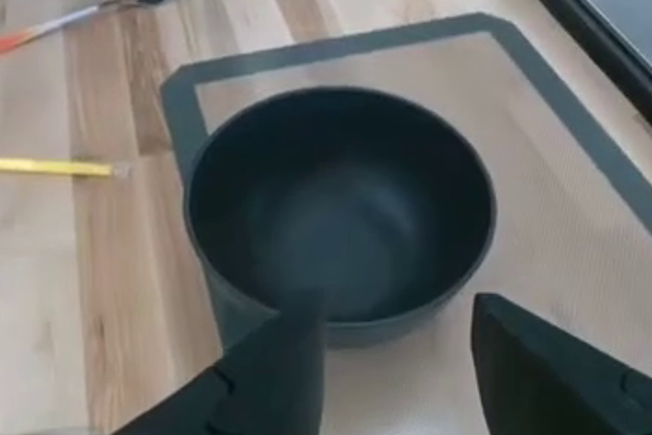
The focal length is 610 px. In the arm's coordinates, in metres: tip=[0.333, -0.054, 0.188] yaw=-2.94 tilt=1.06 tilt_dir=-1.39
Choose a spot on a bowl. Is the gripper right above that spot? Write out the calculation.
Bowl: at (342, 209)
Spot straight below the gripper: below the picture
Offset right in the picture: about -0.005 m
Offset up in the picture: about 0.172 m
Picture right, in the arm's axes = (cos(yaw), sin(yaw)) = (cos(-2.94), sin(-2.94)) = (-0.980, -0.200)
Picture up, in the arm's axes = (-sin(yaw), cos(yaw)) = (0.200, -0.980)
Move = offset right * picture right + offset up * picture up = -0.005 * (-0.980, -0.200) + 0.172 * (0.200, -0.980) = (0.039, -0.168) m
Target = tip + move = (0.333, -0.054) + (0.039, -0.168) = (0.372, -0.222) m
Length of the move = sqrt(0.039^2 + (-0.168)^2) = 0.172 m
Lined up (within 0.02 m)? 0.172 >= 0.02, so no
